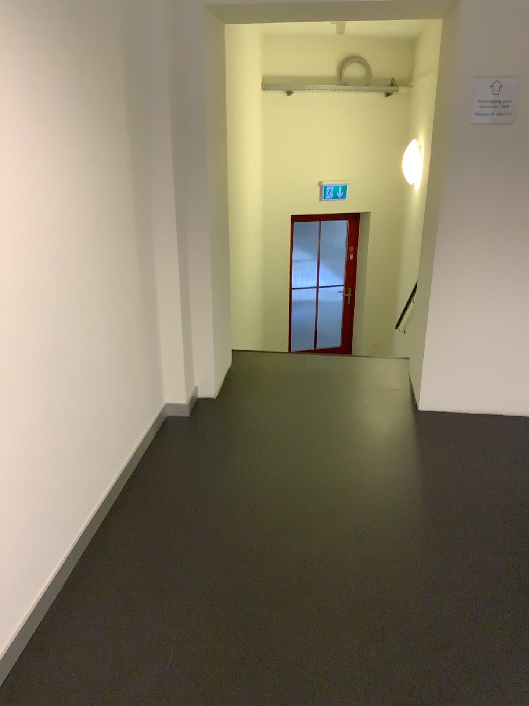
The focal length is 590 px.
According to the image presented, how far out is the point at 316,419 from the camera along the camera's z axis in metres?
3.37

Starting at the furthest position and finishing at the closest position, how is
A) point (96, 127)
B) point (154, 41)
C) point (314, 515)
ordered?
1. point (154, 41)
2. point (314, 515)
3. point (96, 127)

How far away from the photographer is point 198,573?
7.19 feet

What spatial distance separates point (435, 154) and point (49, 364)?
2.17m

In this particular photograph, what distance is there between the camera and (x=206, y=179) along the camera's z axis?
3279mm

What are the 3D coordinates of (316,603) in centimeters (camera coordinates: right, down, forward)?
(19, 90, 205)

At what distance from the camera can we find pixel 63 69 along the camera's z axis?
201 centimetres

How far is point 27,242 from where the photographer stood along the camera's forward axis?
183 centimetres

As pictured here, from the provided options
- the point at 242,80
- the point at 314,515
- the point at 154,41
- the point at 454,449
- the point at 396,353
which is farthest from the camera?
the point at 242,80

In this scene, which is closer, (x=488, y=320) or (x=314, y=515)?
(x=314, y=515)

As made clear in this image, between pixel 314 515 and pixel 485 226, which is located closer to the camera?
pixel 314 515

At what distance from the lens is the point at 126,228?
8.96ft

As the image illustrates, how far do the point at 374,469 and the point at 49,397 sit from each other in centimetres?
160

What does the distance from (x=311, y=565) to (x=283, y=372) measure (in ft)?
6.17

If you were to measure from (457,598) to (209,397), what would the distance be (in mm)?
1912

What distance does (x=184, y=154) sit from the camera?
123 inches

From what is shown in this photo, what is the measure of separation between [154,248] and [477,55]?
1833 mm

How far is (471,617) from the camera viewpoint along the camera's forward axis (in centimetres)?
200

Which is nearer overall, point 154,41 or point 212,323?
point 154,41

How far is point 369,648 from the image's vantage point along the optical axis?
6.17ft

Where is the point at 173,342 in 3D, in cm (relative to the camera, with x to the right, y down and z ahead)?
(-52, -2, 339)

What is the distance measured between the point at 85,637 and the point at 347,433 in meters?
1.73

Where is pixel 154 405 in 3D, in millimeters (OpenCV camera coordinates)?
(-603, 332, 3260)
